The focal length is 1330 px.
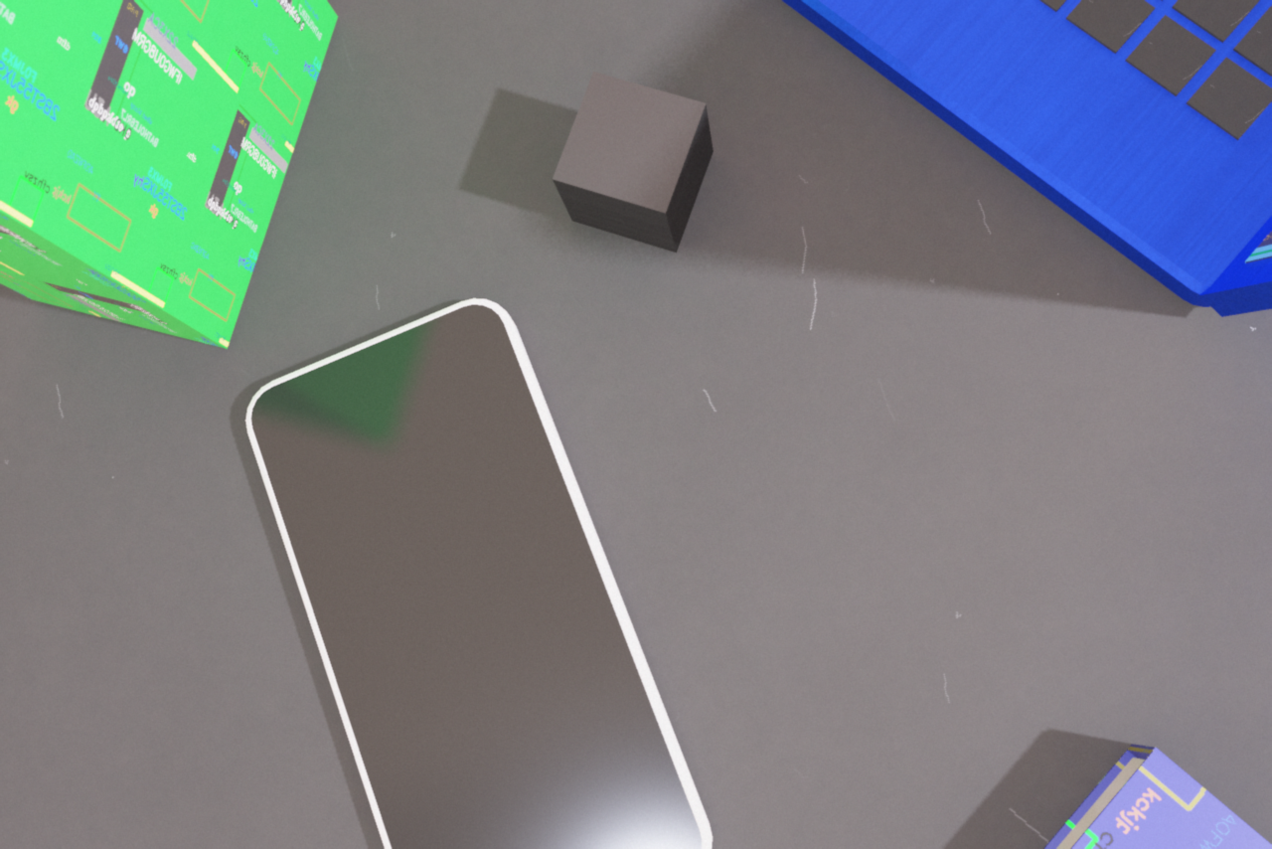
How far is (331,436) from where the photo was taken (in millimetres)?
355

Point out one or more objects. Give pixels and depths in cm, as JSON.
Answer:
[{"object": "cube", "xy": [634, 161], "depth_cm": 33.6}]

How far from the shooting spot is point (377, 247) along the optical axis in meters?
0.373

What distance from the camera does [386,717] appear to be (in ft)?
1.109

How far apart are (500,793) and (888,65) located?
214 millimetres

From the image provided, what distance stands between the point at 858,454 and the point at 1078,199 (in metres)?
0.086

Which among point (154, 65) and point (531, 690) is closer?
point (154, 65)

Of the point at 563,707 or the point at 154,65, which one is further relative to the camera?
the point at 563,707

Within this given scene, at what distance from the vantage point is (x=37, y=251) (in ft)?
0.983

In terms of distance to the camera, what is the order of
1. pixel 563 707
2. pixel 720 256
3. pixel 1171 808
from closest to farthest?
pixel 1171 808, pixel 563 707, pixel 720 256

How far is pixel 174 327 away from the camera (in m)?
0.359

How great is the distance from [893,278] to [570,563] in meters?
0.114

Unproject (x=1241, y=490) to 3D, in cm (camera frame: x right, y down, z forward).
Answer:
(15.1, 1.6, 33.2)

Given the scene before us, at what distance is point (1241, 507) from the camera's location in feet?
1.087

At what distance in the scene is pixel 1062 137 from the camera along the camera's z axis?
34.3cm

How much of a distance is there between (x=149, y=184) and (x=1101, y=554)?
0.816 feet

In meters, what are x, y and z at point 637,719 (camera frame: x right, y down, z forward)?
(0.000, 0.073, 0.330)

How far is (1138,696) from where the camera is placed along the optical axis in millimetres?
325
